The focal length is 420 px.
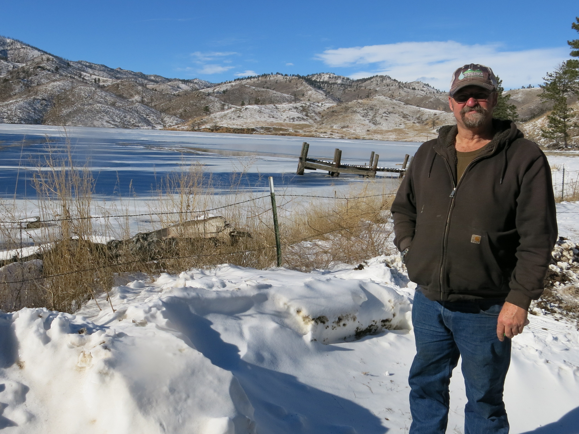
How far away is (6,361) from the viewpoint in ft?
6.75

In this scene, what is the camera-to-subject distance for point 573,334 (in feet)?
12.1

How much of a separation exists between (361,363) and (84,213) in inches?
130

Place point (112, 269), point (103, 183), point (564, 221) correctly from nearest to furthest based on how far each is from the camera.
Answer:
point (112, 269)
point (564, 221)
point (103, 183)

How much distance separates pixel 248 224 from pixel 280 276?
80.7 inches

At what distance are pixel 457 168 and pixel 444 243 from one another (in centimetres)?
35

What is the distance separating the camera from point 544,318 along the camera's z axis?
4031 mm

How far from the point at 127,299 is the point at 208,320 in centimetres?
136

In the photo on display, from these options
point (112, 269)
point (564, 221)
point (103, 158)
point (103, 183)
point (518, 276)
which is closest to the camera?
point (518, 276)

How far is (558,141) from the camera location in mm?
36375

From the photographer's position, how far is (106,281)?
4152 millimetres

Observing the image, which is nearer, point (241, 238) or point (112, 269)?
point (112, 269)

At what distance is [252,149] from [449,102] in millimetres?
26425

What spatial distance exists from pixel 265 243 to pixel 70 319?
3.11 metres

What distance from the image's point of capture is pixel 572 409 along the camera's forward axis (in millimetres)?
2623

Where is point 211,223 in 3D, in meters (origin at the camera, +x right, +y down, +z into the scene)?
(-1.01, 0.09, 5.51)

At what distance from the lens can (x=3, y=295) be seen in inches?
147

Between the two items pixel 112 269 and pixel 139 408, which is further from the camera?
pixel 112 269

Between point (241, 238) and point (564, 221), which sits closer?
point (241, 238)

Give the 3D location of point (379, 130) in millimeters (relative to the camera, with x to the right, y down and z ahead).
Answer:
(15872, -15141, 74750)

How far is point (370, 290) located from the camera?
3723 millimetres

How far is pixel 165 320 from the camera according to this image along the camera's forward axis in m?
2.57

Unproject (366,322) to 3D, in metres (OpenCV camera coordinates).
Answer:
(0.63, 0.87, 3.52)
